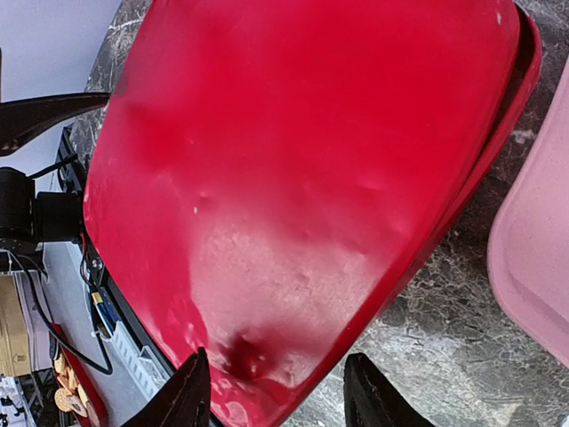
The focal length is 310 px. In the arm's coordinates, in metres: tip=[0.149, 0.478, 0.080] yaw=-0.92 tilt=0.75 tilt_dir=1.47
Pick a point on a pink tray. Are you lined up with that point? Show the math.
Pink tray: pixel (528, 249)
Where the gripper would land if it went straight down: (277, 368)
Error right in the image ≈ 0.086 m
Error up in the image ≈ 0.037 m
Image right, in the arm's axes = (cos(yaw), sin(yaw)) = (cos(-0.92), sin(-0.92)) = (0.606, -0.796)
Image up, in the arm's axes = (-sin(yaw), cos(yaw)) = (0.796, 0.606)
Move = error right · image right + error up · image up = 0.086 · (0.606, -0.796) + 0.037 · (0.796, 0.606) = (0.082, -0.046) m
Goal = tip + move = (0.149, 0.478) + (0.082, -0.046) = (0.231, 0.432) m
Distance to move = √(0.082² + (-0.046)²) = 0.094 m
Lined up (within 0.02 m)? 0.094 ≥ 0.02, so no
